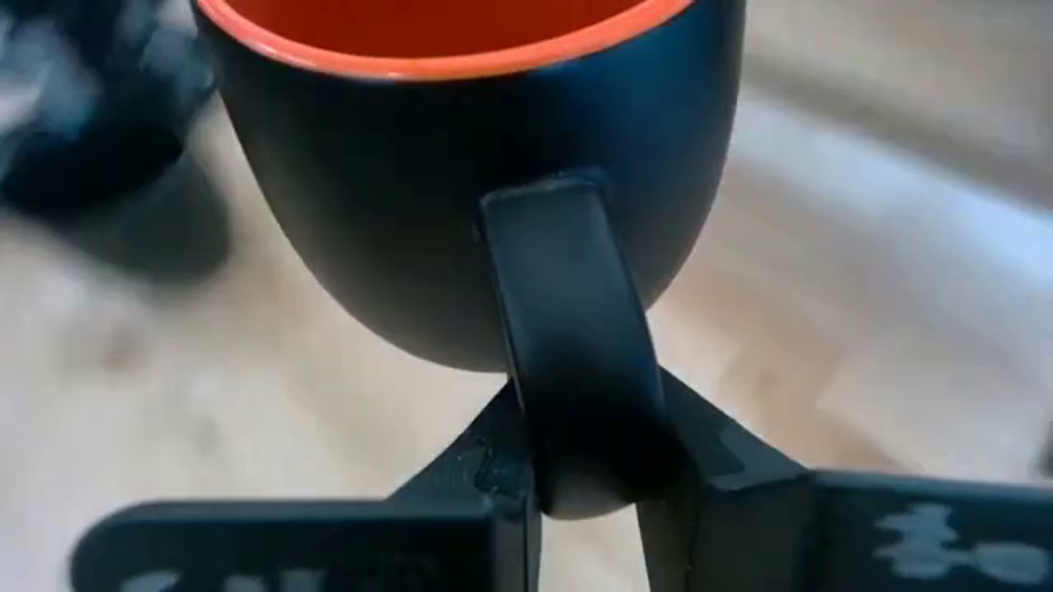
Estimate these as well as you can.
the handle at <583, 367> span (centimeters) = 4.8
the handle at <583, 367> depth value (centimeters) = 6.9
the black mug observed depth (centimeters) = 7.3
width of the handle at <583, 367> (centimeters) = 1.9
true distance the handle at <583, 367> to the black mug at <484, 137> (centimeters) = 3.4
